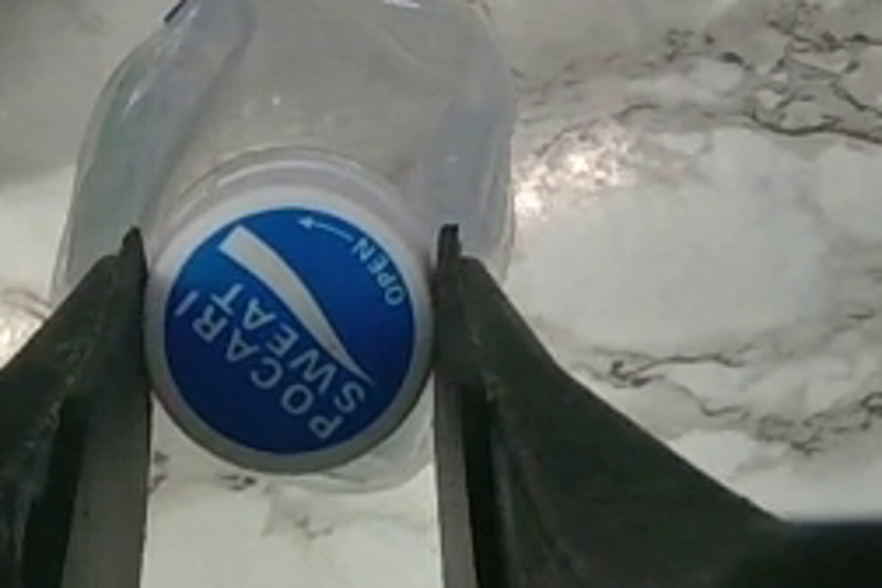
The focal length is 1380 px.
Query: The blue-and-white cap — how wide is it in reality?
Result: roughly 3 cm
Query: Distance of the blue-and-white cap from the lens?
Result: roughly 13 cm
